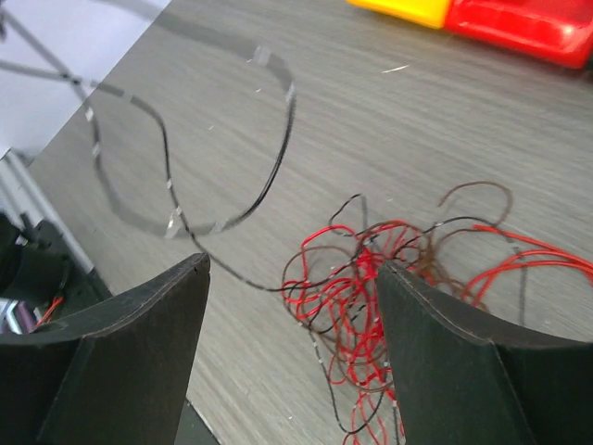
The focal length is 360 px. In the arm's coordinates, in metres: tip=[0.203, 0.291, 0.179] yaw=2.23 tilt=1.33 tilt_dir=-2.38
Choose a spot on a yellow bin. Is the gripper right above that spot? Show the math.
Yellow bin: at (422, 16)
Where the gripper would land: (372, 325)
Gap right in the image ≈ 0.079 m
Gap up in the image ≈ 0.277 m
Image right, in the arm's axes = (cos(yaw), sin(yaw)) = (cos(2.23), sin(2.23)) = (-0.612, 0.790)
Image up, in the arm's axes = (-sin(yaw), cos(yaw)) = (-0.790, -0.612)
Move = gap right × image right + gap up × image up = 0.079 × (-0.612, 0.790) + 0.277 × (-0.790, -0.612) = (-0.267, -0.107) m
Target = tip + move = (0.203, 0.291) + (-0.267, -0.107) = (-0.064, 0.184) m
Distance to move = √((-0.267)² + (-0.107)²) = 0.288 m
Lined up (within 0.02 m)? 0.288 ≥ 0.02, so no
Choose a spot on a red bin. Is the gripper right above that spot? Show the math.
Red bin: at (548, 30)
Where the gripper would land: (372, 325)
Gap right in the image ≈ 0.163 m
Gap up in the image ≈ 0.207 m
Image right, in the arm's axes = (cos(yaw), sin(yaw)) = (cos(2.23), sin(2.23)) = (-0.612, 0.790)
Image up, in the arm's axes = (-sin(yaw), cos(yaw)) = (-0.790, -0.612)
Move = gap right × image right + gap up × image up = 0.163 × (-0.612, 0.790) + 0.207 × (-0.790, -0.612) = (-0.263, 0.002) m
Target = tip + move = (0.203, 0.291) + (-0.263, 0.002) = (-0.060, 0.293) m
Distance to move = √((-0.263)² + 0.002²) = 0.263 m
Lined up (within 0.02 m)? 0.263 ≥ 0.02, so no
